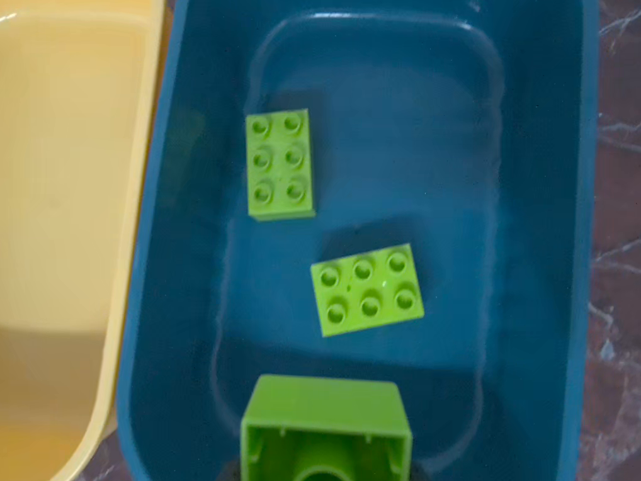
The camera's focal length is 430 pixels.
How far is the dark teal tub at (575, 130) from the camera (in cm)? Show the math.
Real span ≈ 16.5 cm
Edge pixels: (144, 193), (590, 249)
Span in the image = sqrt((590 - 144)^2 + (249 - 193)^2) = 450 px
Depth = focal length * real span / span in the image = 430 * 16.5 / 450 = 15.8 cm
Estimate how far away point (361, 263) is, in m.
0.194
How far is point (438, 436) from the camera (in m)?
0.203
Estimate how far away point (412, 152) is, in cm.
22.0
